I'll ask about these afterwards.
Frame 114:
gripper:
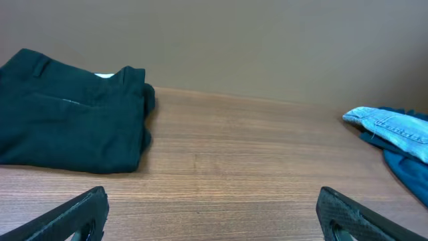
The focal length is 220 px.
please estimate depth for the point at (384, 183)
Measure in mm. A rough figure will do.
420mm
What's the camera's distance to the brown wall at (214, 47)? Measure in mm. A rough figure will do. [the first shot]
567mm
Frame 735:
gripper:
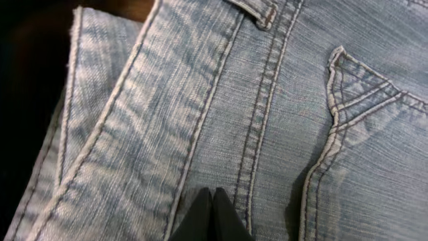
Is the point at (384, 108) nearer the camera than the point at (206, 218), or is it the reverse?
the point at (206, 218)
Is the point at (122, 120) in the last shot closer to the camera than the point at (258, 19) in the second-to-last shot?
yes
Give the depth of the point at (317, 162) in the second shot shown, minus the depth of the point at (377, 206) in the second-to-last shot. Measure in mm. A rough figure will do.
-224mm
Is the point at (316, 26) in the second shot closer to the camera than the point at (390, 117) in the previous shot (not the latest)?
yes
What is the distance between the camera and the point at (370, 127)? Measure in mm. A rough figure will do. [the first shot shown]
564mm
